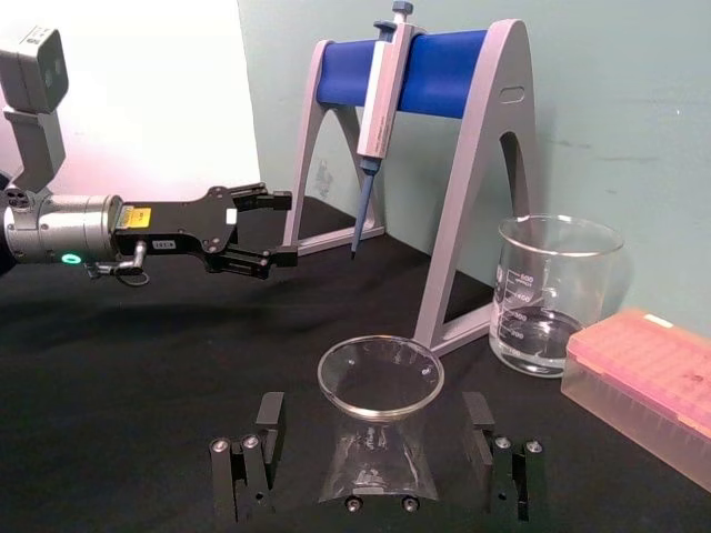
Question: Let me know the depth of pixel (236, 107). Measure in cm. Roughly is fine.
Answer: approximately 103 centimeters

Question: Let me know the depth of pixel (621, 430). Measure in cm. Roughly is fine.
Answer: approximately 31 centimeters

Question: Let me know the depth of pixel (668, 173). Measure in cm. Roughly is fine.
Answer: approximately 33 centimeters

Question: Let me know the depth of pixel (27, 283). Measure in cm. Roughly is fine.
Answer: approximately 56 centimeters

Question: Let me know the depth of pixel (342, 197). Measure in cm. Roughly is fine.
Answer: approximately 79 centimeters

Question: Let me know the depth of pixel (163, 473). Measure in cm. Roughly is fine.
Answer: approximately 29 centimeters

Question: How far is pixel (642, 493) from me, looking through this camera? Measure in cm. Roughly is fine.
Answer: approximately 27 centimeters

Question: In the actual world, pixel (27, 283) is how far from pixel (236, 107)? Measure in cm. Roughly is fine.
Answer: approximately 63 centimeters

